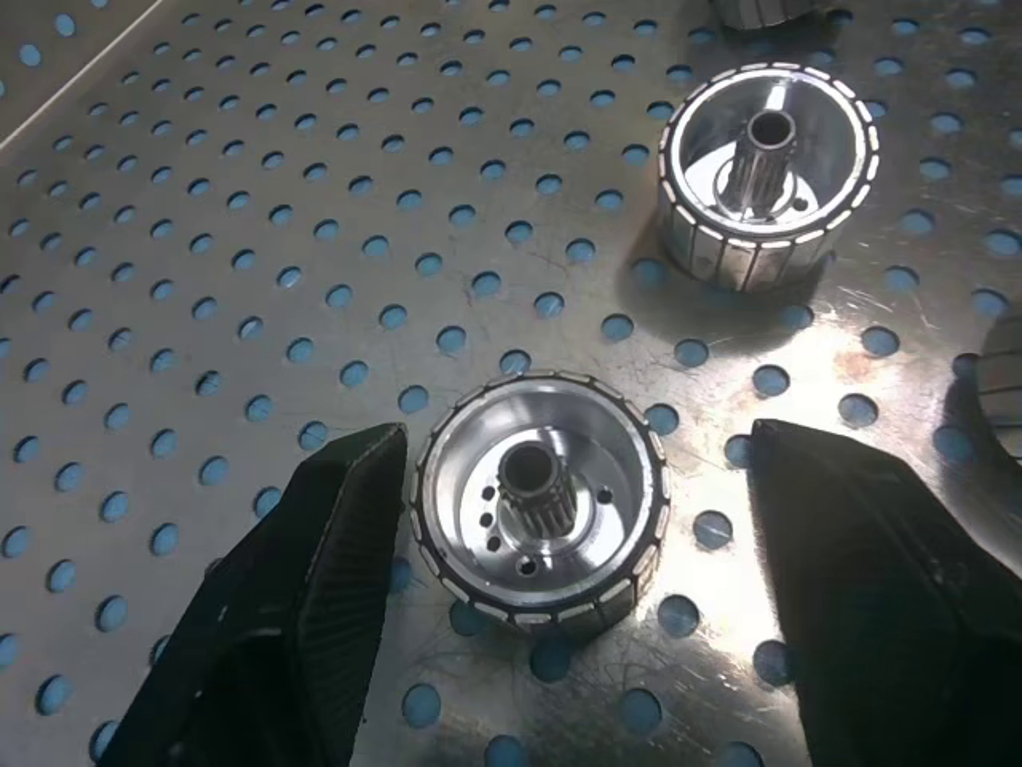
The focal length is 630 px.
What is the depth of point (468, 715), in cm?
9.5
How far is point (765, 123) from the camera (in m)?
0.106
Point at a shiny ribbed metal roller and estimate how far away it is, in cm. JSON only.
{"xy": [772, 147], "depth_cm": 10.4}
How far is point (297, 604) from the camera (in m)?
0.062
